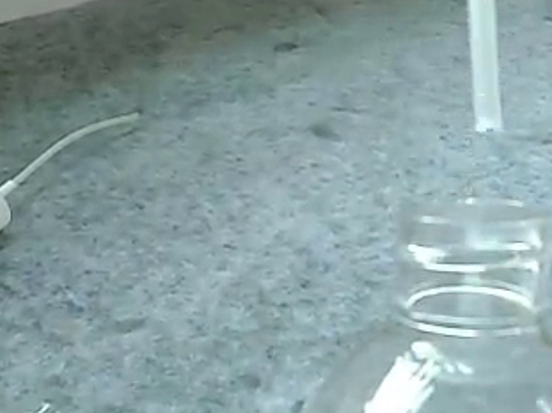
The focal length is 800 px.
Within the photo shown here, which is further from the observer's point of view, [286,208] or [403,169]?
[403,169]

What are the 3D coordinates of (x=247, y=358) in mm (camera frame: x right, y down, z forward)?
(-11, 55, 289)

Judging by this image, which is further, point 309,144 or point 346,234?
point 309,144

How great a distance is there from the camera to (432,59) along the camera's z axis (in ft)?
1.719

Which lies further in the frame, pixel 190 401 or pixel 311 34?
pixel 311 34

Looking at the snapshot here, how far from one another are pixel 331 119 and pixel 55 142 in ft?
0.464

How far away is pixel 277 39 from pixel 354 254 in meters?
0.225

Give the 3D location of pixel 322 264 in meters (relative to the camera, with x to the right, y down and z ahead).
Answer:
(0.019, 0.024, 0.336)

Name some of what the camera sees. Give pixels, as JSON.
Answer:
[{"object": "uncapped bottle", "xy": [462, 403]}]

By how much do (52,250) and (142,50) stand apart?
0.195m

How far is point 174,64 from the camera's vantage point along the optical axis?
487 millimetres

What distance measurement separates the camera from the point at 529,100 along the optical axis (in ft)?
1.584

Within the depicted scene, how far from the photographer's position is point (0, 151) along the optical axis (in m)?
0.400

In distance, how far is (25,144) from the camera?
40.7 centimetres

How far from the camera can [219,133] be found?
1.395ft

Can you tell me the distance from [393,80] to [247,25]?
0.356ft

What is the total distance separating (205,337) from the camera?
29.7cm

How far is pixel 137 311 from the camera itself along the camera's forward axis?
309 mm
